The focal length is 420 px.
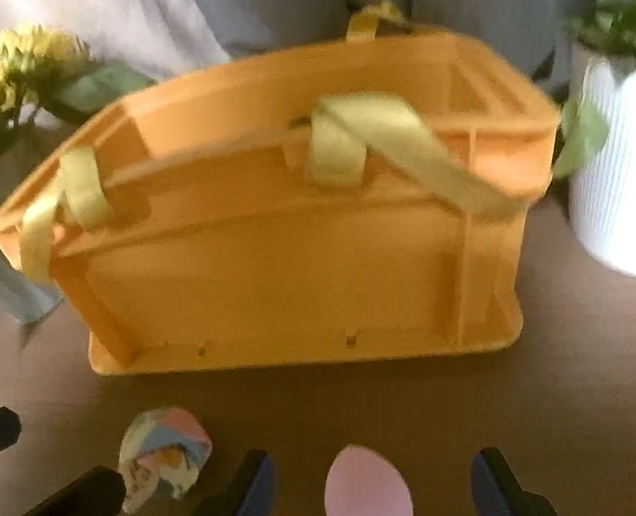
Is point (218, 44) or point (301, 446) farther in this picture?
point (218, 44)

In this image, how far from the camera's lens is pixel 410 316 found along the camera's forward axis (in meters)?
0.224

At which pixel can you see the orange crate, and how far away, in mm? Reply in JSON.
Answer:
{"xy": [290, 258], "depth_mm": 201}

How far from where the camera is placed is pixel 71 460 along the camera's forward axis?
225 mm

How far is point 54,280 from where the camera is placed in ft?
0.668

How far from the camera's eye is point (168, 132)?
33.1 cm

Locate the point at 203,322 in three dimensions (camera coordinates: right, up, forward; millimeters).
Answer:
(-68, -36, 240)

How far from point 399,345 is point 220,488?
0.126m

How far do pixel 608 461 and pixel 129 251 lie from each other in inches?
10.65

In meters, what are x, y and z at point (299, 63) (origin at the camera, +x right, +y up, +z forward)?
(-0.017, 0.148, 0.294)

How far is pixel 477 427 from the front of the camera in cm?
19.2

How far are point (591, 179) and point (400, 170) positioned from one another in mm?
177

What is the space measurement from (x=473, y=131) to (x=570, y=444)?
16.2 centimetres

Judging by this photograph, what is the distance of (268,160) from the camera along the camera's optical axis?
0.157 meters

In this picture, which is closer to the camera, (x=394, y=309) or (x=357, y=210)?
(x=357, y=210)

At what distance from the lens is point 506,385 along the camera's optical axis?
0.680 feet

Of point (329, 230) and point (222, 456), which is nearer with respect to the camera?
point (329, 230)

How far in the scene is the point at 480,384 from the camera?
8.32 inches
